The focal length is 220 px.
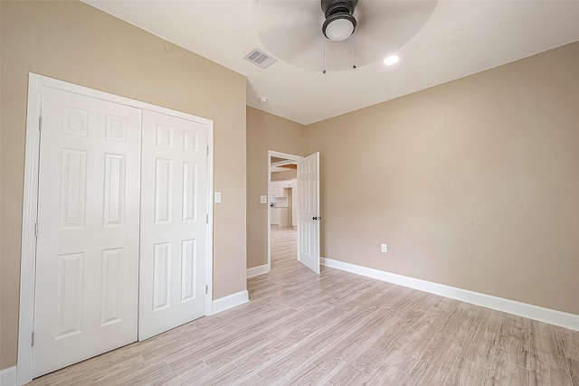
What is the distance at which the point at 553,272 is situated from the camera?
2.19m

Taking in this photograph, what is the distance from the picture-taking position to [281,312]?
2436 mm

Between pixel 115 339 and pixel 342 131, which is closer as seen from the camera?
pixel 115 339

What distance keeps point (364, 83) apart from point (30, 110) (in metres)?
3.23

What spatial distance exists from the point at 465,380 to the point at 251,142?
3589 mm

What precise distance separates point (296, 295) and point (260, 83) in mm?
2855

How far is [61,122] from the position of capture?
160cm

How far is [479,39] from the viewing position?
2.08m

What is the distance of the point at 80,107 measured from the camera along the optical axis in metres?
1.68

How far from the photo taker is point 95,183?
1729 millimetres

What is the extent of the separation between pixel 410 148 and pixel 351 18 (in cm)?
233

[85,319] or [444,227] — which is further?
[444,227]

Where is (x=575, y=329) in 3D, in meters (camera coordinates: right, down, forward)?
(2.72, 1.30, 2.06)

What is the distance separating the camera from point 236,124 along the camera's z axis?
264cm

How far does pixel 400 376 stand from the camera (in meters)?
1.56

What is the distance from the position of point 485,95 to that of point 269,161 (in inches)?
121

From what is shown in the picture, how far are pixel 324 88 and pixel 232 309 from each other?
306 cm

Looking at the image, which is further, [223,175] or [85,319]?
[223,175]

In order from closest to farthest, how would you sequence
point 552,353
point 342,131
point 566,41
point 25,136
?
point 25,136 → point 552,353 → point 566,41 → point 342,131

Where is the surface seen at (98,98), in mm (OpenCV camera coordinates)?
(-1548, -761, 1752)

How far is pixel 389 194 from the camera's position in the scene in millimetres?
3346

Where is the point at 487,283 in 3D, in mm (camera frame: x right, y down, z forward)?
(2316, 1060, 2537)

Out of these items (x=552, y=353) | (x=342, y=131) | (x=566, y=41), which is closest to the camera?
(x=552, y=353)
